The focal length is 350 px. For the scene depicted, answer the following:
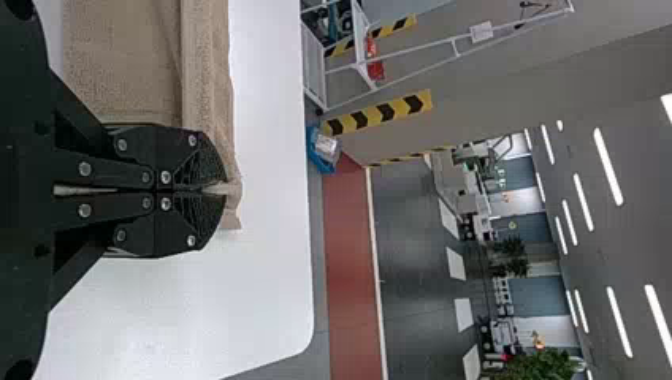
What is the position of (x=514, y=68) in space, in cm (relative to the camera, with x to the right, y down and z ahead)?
(98.2, -68.0, 193.8)

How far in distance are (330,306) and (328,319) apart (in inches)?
3.25

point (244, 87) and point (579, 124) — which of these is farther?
point (579, 124)

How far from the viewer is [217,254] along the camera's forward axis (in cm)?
35.5

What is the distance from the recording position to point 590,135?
5.961 meters

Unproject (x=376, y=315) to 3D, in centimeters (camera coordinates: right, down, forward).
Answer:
(28.1, 101.8, 274.1)

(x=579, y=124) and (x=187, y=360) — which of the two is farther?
(x=579, y=124)

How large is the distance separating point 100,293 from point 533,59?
2219mm

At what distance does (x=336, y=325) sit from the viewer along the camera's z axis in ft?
7.038

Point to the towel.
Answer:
(119,64)

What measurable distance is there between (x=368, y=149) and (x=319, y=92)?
610 mm

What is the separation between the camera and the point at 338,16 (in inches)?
108.25

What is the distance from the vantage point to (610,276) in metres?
6.393

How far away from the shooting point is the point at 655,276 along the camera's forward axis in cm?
448.7

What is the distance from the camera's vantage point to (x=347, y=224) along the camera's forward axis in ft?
8.569

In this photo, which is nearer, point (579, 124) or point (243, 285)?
point (243, 285)

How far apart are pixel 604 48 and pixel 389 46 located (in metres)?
1.235

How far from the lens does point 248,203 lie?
410mm
